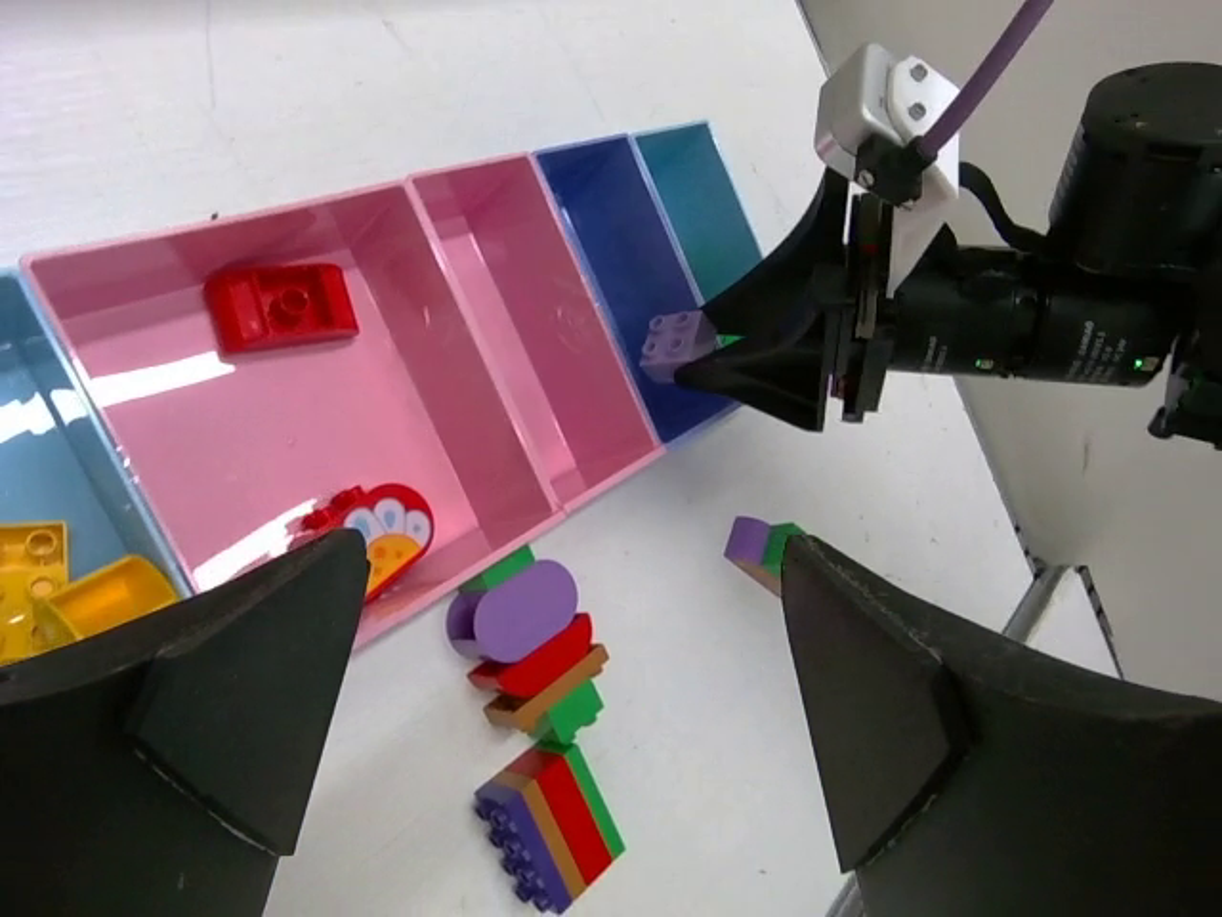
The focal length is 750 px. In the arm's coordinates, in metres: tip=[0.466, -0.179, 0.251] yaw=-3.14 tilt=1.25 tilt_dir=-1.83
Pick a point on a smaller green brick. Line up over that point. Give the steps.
Smaller green brick: at (579, 707)
Spot straight below the gripper: (265, 616)
Offset right in the picture: about 0.152 m
Offset up in the picture: about -0.040 m
Picture right, in the arm's axes = (cos(yaw), sin(yaw)) = (cos(-3.14), sin(-3.14)) = (-1.000, -0.002)
Picture up, in the arm's axes = (-sin(yaw), cos(yaw)) = (0.002, -1.000)
Move = offset right * picture right + offset up * picture up = 0.152 * (-1.000, -0.002) + (-0.040) * (0.002, -1.000) = (-0.152, 0.040) m
New position = tip + move = (0.466, -0.179) + (-0.152, 0.040) = (0.314, -0.139) m
Length of the move = sqrt((-0.152)^2 + 0.040^2) = 0.157 m
Lined up before the move (within 0.02 m)? 0.157 >= 0.02, so no
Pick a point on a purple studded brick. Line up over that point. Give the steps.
Purple studded brick: at (749, 533)
Spot straight below the gripper: (265, 616)
Offset right in the picture: about 0.303 m
Offset up in the picture: about 0.071 m
Picture right, in the arm's axes = (cos(yaw), sin(yaw)) = (cos(-3.14), sin(-3.14)) = (-1.000, -0.002)
Picture up, in the arm's axes = (-sin(yaw), cos(yaw)) = (0.002, -1.000)
Move = offset right * picture right + offset up * picture up = 0.303 * (-1.000, -0.002) + 0.071 * (0.002, -1.000) = (-0.303, -0.072) m
New position = tip + move = (0.466, -0.179) + (-0.303, -0.072) = (0.163, -0.251) m
Length of the move = sqrt((-0.303)^2 + (-0.072)^2) = 0.311 m
Lined up before the move (within 0.02 m)? 0.311 >= 0.02, so no
